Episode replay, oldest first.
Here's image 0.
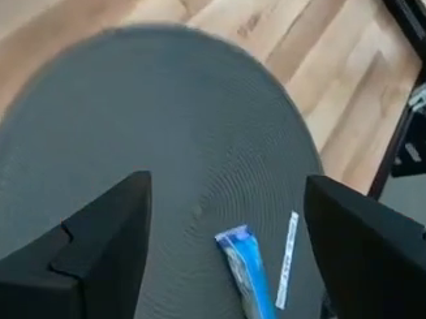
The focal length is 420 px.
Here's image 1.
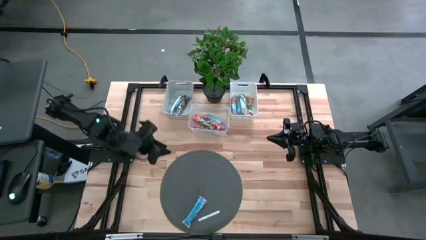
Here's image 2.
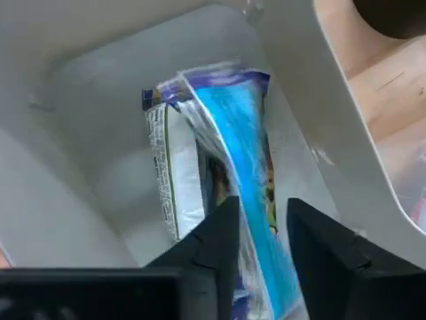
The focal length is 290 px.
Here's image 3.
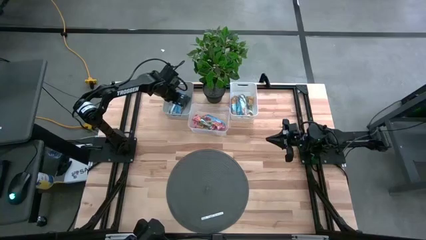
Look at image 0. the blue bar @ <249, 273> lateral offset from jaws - 35 millimeters to the right
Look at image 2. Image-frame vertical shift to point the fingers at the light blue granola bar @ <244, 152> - up
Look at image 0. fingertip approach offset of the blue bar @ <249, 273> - 219 millimeters
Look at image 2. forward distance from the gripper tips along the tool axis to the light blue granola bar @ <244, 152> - 25 millimeters
